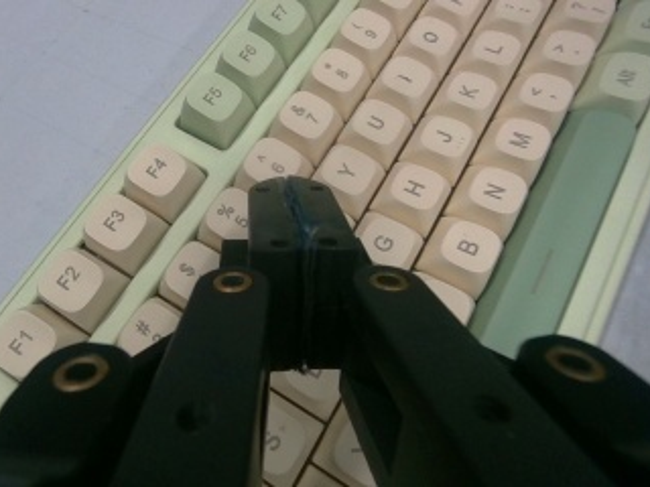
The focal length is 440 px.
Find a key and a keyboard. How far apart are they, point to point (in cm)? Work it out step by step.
Key: pixel (80, 285), depth ≈ 11.4 cm
Keyboard: pixel (482, 116), depth ≈ 12.9 cm
Gap across the image ≈ 12.2 cm
Depth gap = 12.9 - 11.4 = 1.5 cm
Total distance = √(gap across the image² + depth gap²) = √(12.2² + 1.5²) = 12.3 cm
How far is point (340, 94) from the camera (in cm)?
13.2
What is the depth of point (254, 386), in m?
0.06
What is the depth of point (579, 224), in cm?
11.5
